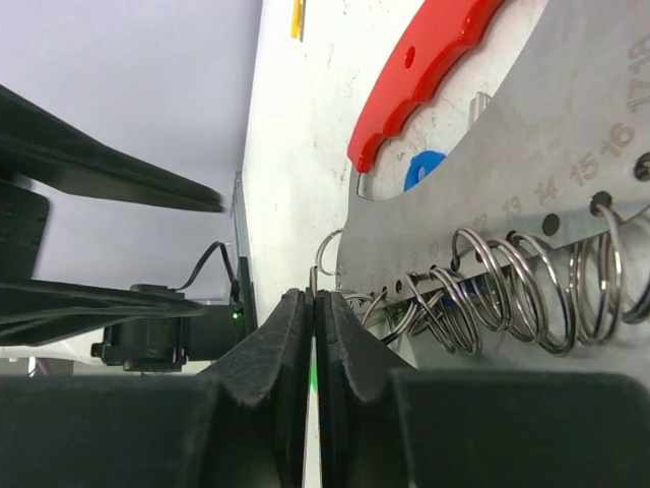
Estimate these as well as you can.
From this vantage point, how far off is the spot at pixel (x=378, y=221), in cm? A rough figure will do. 15 cm
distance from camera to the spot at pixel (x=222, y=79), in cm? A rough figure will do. 60 cm
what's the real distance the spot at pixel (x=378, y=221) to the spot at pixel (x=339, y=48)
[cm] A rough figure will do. 13 cm
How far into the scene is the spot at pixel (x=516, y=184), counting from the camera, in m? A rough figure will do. 0.09 m
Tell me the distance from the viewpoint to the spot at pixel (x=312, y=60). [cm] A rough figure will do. 29 cm
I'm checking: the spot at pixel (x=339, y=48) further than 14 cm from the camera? yes
